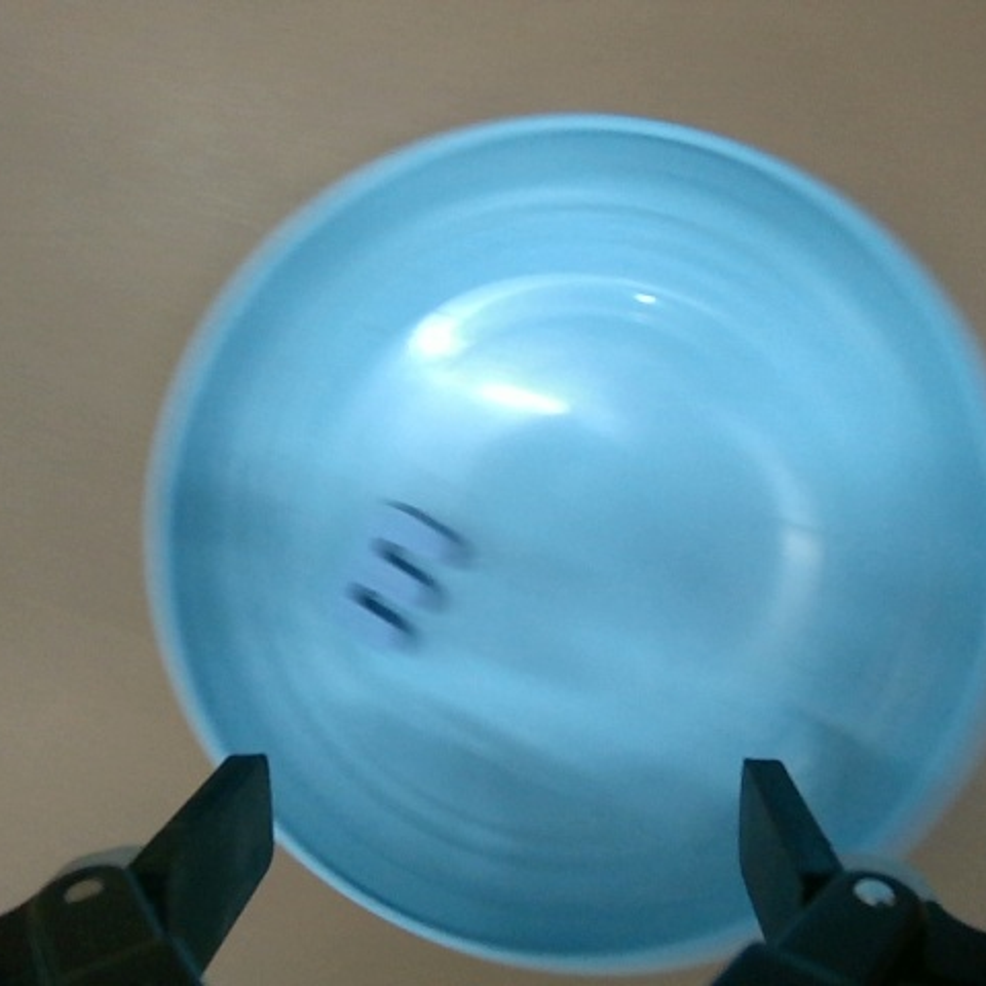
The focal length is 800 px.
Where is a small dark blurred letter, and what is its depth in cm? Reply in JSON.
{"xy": [405, 576], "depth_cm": 20.3}
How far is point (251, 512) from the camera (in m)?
0.199
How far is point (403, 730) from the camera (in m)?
0.210
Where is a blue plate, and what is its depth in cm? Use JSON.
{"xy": [713, 411], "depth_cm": 19.8}
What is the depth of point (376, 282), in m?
0.191
